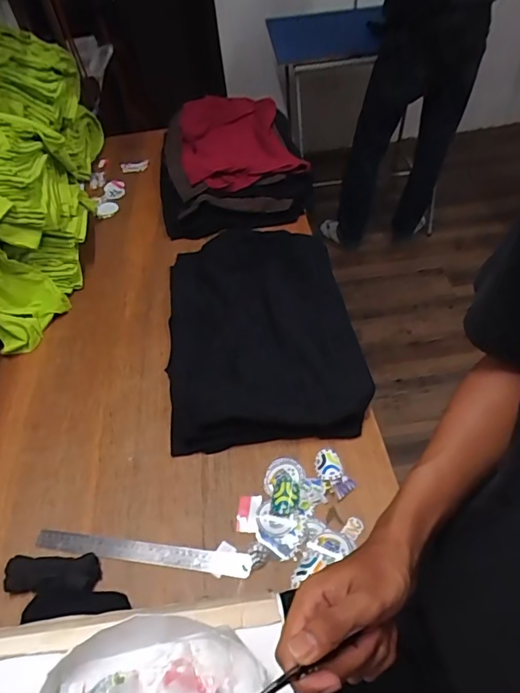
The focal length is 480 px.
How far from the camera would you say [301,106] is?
2.157 meters

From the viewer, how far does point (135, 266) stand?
1.123 m

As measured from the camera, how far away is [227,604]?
0.511 metres

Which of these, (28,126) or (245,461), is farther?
(28,126)

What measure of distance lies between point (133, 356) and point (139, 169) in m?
0.713

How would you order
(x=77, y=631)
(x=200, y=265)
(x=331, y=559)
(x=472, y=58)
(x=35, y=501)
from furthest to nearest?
1. (x=472, y=58)
2. (x=200, y=265)
3. (x=35, y=501)
4. (x=331, y=559)
5. (x=77, y=631)

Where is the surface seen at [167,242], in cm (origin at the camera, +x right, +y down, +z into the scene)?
(-22.7, -25.5, 118.0)

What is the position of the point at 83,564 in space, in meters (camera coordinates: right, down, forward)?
(-0.247, 0.305, 0.671)

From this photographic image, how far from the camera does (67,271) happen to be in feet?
3.455

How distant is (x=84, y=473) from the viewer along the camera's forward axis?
800mm

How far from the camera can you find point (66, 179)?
116.7 centimetres

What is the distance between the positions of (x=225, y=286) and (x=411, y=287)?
1.390m

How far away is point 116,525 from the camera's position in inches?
29.02

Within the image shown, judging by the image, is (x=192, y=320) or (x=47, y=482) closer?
(x=47, y=482)

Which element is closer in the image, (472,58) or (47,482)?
(47,482)

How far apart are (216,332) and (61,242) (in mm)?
414

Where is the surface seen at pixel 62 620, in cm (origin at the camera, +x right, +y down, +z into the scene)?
(-21.3, 29.6, 51.9)

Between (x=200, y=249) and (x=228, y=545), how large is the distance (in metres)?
0.669

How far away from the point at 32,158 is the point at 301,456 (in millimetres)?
803

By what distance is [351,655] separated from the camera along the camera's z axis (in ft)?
1.094

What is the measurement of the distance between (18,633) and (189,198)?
3.044 feet

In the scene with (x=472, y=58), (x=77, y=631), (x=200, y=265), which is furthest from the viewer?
(x=472, y=58)

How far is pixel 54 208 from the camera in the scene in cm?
100.6
